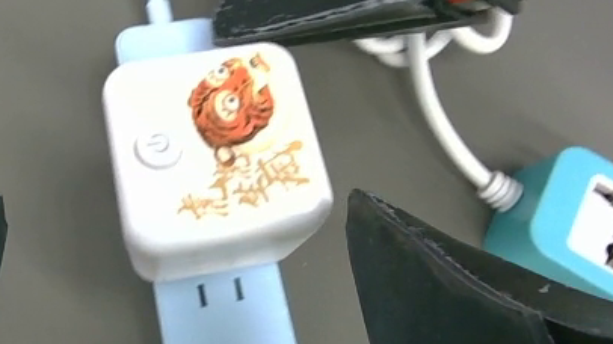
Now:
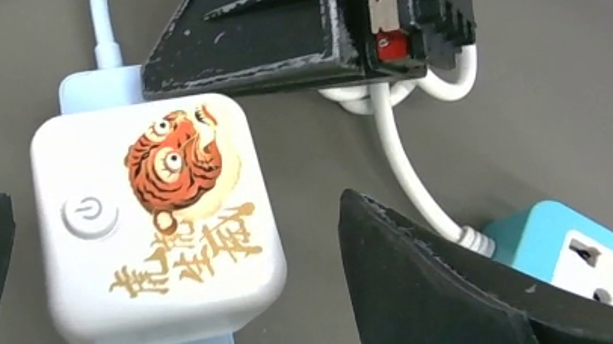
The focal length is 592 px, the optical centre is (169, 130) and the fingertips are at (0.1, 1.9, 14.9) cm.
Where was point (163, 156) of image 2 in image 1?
[222, 98]
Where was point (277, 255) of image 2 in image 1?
[323, 185]
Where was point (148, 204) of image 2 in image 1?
[209, 140]
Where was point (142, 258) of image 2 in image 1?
[206, 186]
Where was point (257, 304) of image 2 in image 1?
[306, 227]
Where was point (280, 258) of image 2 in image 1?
[326, 188]
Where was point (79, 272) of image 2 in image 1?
[150, 197]
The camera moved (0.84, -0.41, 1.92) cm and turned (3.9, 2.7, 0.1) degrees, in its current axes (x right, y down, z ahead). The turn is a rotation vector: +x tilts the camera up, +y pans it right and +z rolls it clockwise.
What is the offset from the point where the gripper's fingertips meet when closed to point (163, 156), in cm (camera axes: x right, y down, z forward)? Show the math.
In image 1: (222, 98)
Lens distortion: small
Corrected for the turn = (222, 98) rotated by (-3.9, -2.7, -0.1) degrees = (194, 138)
Disparity in x = 194 - 163 = 31 px
Pixels from centre = 194 - 169 = 25 px
Depth = (focal length × move right - pixels from centre × move ahead) / disparity = (592 × 0.84 - 25 × 1.92) / 31 = (497.28 - 48) / 31 = 449.28 / 31 = 14.5 cm
Right of the camera = (x - centre x) × depth / focal length = (163 - 169) × 14.5 / 592 = -0.1 cm
Down from the camera = (y - centre y) × depth / focal length = (156 - 130) × 14.5 / 592 = 0.6 cm
From the fingertips = (right, down, depth) - fingertips = (-0.1, 0.6, 14.5) - (0.1, 1.9, 14.9) = (-0.2, -1.3, -0.4) cm
Would closing now pinch that exact spot? maybe
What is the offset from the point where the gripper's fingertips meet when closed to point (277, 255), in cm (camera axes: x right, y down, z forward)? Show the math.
In image 1: (323, 185)
Lens distortion: small
Corrected for the turn = (323, 185) rotated by (-3.9, -2.7, -0.1) degrees = (295, 225)
Disparity in y = 225 - 255 = -30 px
Pixels from centre = 225 - 130 = 95 px
Depth = (focal length × move down - pixels from centre × move ahead) / disparity = (592 × (-0.41) - 95 × 1.92) / (-30) = (-242.72 - 182.4) / (-30) = -425.12 / (-30) = 14.2 cm
Right of the camera = (x - centre x) × depth / focal length = (277 - 169) × 14.2 / 592 = 2.6 cm
Down from the camera = (y - centre y) × depth / focal length = (255 - 130) × 14.2 / 592 = 3.0 cm
From the fingertips = (right, down, depth) - fingertips = (2.6, 3.0, 14.2) - (0.1, 1.9, 14.9) = (2.5, 1.1, -0.7) cm
Would closing now pinch that exact spot? maybe
